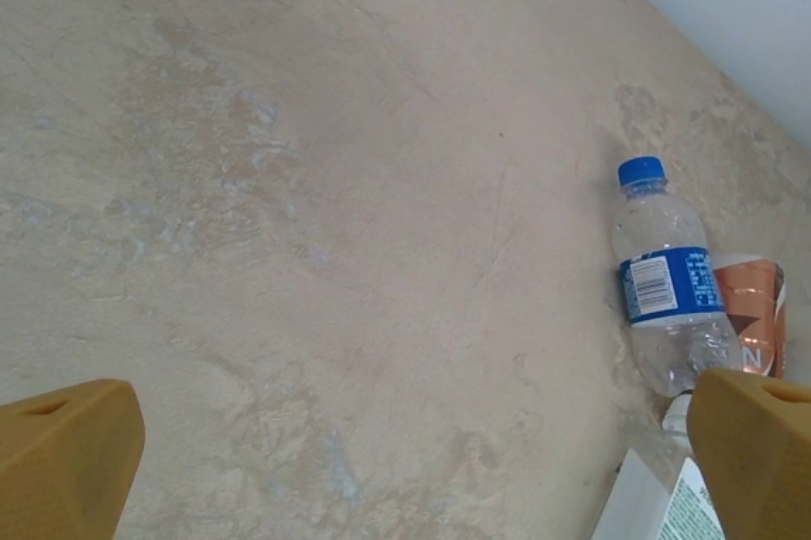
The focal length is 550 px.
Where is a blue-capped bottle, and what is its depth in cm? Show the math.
Position in the image: (681, 329)
Endpoints: (624, 286), (710, 260)
Apparent size = √((710 - 624)² + (286 - 260)²) = 90 px
Actual size ≈ 5.5 cm
Depth = focal length × actual size / apparent size = 550 × 5.5 / 90 = 33.6 cm
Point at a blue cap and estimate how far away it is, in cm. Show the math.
Position in the image: (641, 169)
Endpoints: (618, 174), (664, 167)
Apparent size = √((664 - 618)² + (174 - 167)²) = 47 px
Actual size ≈ 3.1 cm
Depth = focal length × actual size / apparent size = 550 × 3.1 / 47 = 36.3 cm
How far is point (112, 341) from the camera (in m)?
0.21
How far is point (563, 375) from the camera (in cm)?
33.1
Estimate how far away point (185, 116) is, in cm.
25.7
